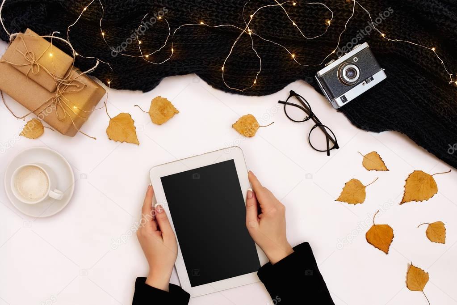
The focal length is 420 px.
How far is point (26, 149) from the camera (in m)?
0.771
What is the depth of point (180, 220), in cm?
78.5
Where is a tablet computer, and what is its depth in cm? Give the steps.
Pixel: (210, 219)
Opposite edges: (196, 156), (223, 289)
Size in the image = sqrt((223 - 196)**2 + (289 - 156)**2) = 136 px
Real size ~ 25.2 cm
Depth = focal length * real size / size in the image = 420 * 25.2 / 136 = 77.8 cm
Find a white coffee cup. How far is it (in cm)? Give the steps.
Pixel: (33, 184)
Opposite edges: (11, 176), (63, 195)
Size in the image = sqrt((63 - 11)**2 + (195 - 176)**2) = 55 px
Real size ~ 9.8 cm
Depth = focal length * real size / size in the image = 420 * 9.8 / 55 = 74.8 cm
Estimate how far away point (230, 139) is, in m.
0.804
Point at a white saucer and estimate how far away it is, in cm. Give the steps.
Pixel: (57, 171)
Opposite edges: (36, 147), (49, 216)
Size in the image = sqrt((49 - 36)**2 + (216 - 147)**2) = 70 px
Real size ~ 12.8 cm
Depth = focal length * real size / size in the image = 420 * 12.8 / 70 = 76.8 cm
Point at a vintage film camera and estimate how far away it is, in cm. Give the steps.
Pixel: (350, 75)
Opposite edges: (324, 93), (375, 59)
Size in the image = sqrt((375 - 324)**2 + (93 - 59)**2) = 61 px
Real size ~ 11.4 cm
Depth = focal length * real size / size in the image = 420 * 11.4 / 61 = 78.5 cm
